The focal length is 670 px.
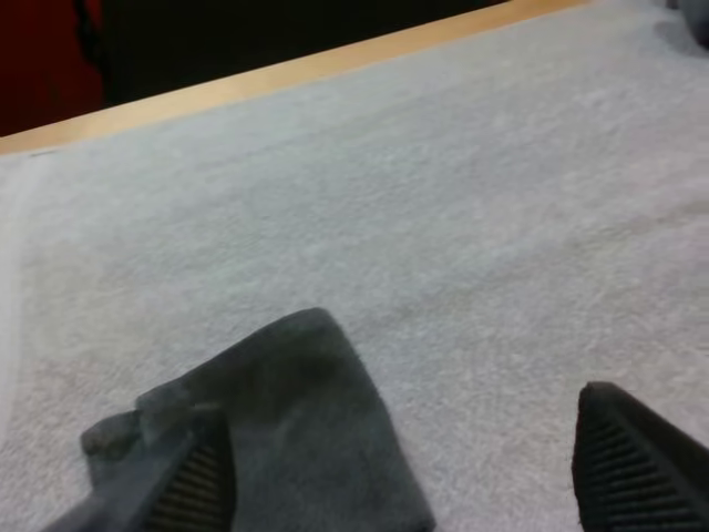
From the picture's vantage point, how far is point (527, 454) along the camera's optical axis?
288 mm

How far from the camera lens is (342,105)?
47.0 centimetres

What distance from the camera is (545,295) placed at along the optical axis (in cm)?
33.6

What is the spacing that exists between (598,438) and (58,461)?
0.273m

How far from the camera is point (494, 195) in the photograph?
389 mm

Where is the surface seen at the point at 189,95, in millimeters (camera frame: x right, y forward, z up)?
(-131, 501, 134)

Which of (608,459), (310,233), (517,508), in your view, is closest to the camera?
(608,459)

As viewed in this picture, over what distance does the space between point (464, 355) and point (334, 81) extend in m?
0.261

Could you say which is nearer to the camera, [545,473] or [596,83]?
[545,473]

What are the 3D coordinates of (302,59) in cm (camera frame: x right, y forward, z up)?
(-4.9, 52.0, 16.7)

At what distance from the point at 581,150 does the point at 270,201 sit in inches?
7.44

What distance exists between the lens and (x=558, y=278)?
1.117 feet

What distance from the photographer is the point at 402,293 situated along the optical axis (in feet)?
1.143

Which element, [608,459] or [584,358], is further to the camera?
[584,358]

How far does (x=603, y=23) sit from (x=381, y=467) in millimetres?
385

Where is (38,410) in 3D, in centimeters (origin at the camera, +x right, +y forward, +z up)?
(-15.4, 31.9, -6.3)

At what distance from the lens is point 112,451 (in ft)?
0.985

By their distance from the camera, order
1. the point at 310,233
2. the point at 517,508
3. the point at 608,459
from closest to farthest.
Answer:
the point at 608,459 → the point at 517,508 → the point at 310,233

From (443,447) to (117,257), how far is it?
0.215m

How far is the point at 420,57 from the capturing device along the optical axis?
504 mm

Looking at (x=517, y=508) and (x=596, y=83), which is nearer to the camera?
(x=517, y=508)

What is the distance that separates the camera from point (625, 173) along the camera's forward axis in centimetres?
38.7

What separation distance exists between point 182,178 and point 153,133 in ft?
0.211
